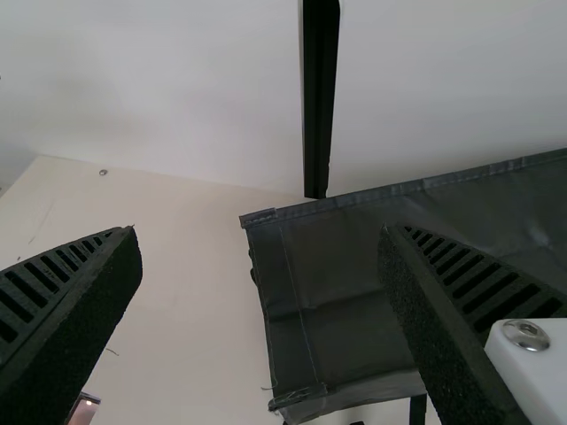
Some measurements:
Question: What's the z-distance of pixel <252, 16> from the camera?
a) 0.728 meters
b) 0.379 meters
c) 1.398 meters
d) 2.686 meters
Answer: b

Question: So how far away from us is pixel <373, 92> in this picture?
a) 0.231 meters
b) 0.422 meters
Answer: b

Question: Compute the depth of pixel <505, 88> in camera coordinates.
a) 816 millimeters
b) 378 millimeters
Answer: b

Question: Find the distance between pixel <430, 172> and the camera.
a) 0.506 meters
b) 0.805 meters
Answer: a

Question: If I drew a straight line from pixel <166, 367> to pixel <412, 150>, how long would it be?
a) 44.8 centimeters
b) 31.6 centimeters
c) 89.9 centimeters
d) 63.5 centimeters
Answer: a

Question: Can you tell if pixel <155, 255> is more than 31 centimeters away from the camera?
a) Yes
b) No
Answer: a

